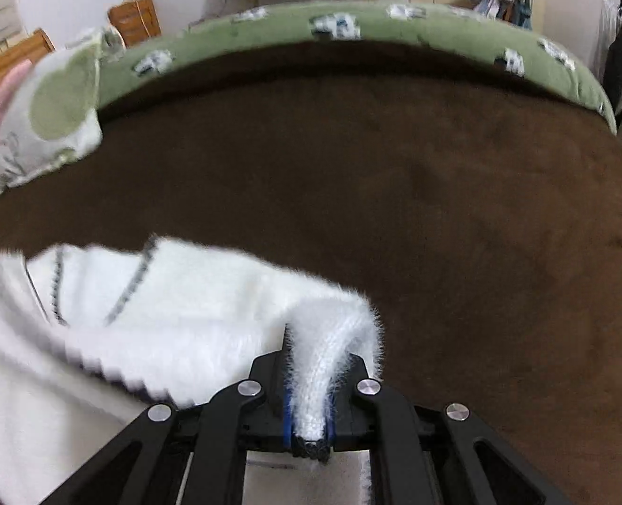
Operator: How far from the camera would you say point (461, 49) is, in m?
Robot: 0.405 meters, roughly.
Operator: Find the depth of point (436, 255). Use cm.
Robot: About 22.7 centimeters from the camera.
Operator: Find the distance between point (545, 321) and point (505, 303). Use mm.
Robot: Around 43 millimeters.
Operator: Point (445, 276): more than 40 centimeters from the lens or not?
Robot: No.
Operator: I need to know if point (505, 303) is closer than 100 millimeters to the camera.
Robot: No.
